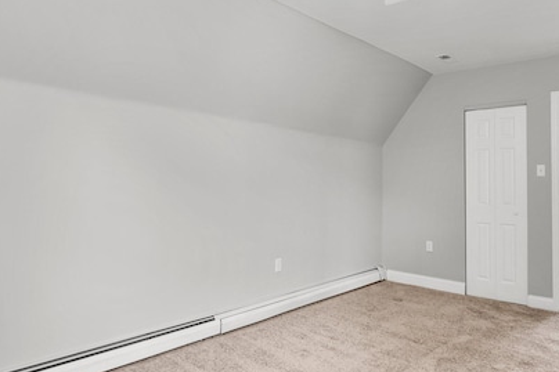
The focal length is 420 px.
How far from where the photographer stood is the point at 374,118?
4751 mm

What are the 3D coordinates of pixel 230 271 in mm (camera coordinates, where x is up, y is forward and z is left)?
(-733, 3597, 408)

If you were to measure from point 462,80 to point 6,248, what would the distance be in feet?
14.4

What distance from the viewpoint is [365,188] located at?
5026mm

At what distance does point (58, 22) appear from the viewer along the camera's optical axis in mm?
2358

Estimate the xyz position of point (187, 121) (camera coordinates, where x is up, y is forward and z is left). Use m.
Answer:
(0.50, 3.28, 0.70)

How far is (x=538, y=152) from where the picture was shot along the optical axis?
4004mm

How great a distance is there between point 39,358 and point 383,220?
3875 mm

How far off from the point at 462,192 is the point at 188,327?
3183 millimetres

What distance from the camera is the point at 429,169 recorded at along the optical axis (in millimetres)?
4815

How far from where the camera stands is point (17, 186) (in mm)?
2457

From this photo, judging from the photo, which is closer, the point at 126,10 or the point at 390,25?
the point at 126,10

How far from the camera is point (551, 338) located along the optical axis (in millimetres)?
3241

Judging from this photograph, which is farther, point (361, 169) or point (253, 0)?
point (361, 169)

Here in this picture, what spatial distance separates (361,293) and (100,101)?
3211 millimetres

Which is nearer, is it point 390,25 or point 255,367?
point 255,367

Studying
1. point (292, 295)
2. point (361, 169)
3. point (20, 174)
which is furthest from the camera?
point (361, 169)

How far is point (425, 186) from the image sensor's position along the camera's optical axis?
15.9ft

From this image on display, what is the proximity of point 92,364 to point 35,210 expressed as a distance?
101cm

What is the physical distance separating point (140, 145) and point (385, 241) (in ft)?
11.0

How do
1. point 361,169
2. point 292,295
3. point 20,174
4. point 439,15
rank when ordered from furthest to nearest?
1. point 361,169
2. point 292,295
3. point 439,15
4. point 20,174

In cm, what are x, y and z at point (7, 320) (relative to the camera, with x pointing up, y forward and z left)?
(-75, 242, 151)

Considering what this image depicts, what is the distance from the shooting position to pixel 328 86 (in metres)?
4.01
